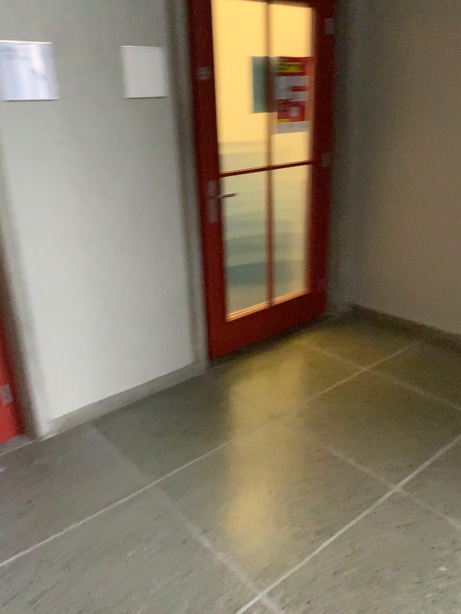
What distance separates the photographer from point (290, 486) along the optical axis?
2051mm

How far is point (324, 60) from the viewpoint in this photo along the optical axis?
3.13m

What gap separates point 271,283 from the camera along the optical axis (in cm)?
335

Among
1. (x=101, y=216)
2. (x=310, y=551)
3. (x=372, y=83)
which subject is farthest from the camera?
(x=372, y=83)

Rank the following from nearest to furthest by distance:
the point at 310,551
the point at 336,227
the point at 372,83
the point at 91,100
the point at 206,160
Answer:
1. the point at 310,551
2. the point at 91,100
3. the point at 206,160
4. the point at 372,83
5. the point at 336,227

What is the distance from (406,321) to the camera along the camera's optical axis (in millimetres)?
3461

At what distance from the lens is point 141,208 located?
8.22 feet

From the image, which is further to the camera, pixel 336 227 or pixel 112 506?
pixel 336 227

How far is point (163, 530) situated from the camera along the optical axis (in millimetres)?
1860

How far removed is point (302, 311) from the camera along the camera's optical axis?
3.57 metres

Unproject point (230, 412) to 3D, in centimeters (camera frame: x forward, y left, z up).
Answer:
(259, 0, -57)

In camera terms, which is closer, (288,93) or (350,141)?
(288,93)

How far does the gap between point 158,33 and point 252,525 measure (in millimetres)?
2143

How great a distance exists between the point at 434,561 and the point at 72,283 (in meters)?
1.83

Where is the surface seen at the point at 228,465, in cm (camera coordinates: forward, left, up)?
(219, 1, -71)

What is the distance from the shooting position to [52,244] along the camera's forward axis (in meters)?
2.27

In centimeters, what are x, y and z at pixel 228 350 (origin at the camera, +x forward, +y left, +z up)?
(318, 1, -31)

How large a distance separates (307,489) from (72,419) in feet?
3.92

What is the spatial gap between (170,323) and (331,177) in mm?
1531

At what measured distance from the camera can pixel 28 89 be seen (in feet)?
6.70

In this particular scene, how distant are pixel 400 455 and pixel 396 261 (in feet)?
5.20

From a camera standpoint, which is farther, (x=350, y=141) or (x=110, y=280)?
(x=350, y=141)

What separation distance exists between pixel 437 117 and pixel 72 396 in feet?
8.34
